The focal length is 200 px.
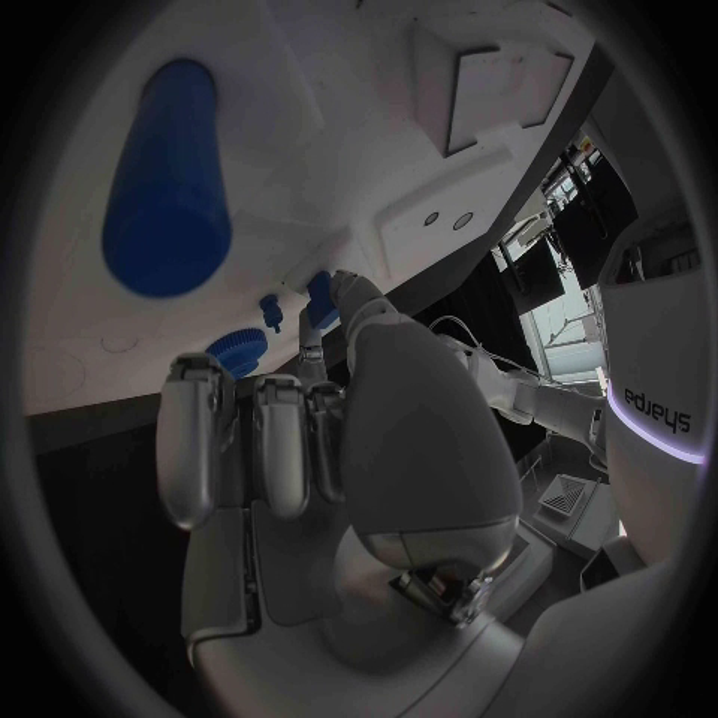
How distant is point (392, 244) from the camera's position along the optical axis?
0.450ft

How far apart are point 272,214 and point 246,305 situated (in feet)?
0.213

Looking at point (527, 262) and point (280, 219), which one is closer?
point (280, 219)

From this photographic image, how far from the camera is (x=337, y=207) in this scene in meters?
0.090

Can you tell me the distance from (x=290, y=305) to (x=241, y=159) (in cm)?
12.2

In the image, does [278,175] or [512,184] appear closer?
[278,175]

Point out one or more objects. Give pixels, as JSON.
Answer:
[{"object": "cylinder", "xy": [168, 180]}]

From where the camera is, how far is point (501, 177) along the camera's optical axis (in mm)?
106

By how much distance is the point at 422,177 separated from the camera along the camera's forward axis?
0.094m

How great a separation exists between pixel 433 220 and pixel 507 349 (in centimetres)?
145.2

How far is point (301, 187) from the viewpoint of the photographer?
2.76 inches

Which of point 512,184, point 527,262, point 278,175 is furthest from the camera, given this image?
point 527,262

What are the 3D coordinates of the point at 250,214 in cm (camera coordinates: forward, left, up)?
(6.8, 4.3, 4.7)

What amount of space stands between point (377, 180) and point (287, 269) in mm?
68

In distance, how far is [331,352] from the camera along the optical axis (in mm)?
457

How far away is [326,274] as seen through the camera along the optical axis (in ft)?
0.412

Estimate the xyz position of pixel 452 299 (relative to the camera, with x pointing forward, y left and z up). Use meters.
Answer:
(1.301, -0.700, 0.336)

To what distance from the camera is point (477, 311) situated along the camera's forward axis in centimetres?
123.9
